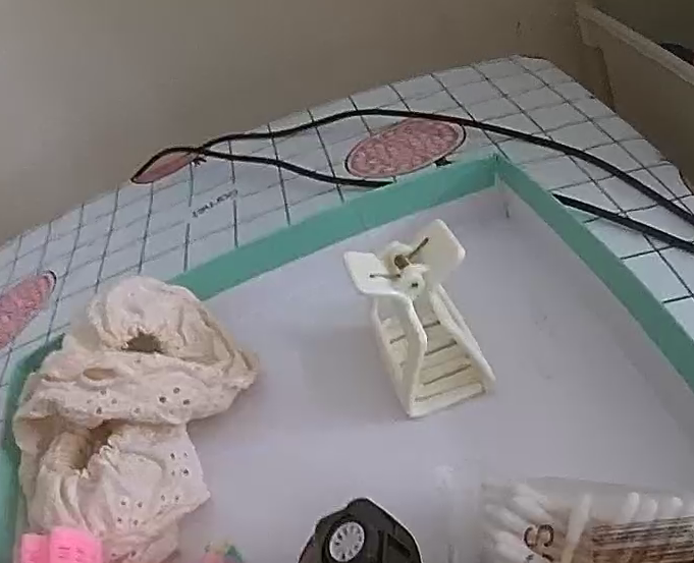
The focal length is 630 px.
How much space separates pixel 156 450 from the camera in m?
0.18

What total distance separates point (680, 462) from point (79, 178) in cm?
50.8

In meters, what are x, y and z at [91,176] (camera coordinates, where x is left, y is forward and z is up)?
(0.218, 0.520, 0.103)

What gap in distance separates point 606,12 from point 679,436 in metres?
0.41

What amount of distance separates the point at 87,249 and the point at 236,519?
0.26 metres

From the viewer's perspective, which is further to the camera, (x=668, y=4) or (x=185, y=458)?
(x=668, y=4)

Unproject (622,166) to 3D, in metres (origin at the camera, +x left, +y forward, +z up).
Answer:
(-0.131, 0.283, 0.063)

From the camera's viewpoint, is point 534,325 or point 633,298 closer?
point 633,298

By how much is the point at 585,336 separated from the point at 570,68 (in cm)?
38.3

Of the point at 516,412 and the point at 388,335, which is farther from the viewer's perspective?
the point at 388,335

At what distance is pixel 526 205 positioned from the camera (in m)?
0.24

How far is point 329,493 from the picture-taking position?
18.3cm

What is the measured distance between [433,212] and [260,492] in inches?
5.38

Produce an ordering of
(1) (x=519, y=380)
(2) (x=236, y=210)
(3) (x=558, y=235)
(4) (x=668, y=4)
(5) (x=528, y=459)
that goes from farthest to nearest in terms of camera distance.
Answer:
(4) (x=668, y=4)
(2) (x=236, y=210)
(3) (x=558, y=235)
(1) (x=519, y=380)
(5) (x=528, y=459)

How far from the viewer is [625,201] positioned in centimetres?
26.2

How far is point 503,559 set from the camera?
0.13 meters

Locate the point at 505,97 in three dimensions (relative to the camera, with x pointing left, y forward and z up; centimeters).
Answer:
(-9.6, 36.9, 11.8)

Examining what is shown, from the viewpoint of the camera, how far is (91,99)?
481 millimetres

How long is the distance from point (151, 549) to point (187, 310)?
9.5cm

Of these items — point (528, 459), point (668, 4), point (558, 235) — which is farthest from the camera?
point (668, 4)

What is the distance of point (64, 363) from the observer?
19.2cm

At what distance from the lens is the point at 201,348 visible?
0.23 metres

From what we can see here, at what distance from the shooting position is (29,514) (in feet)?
0.60
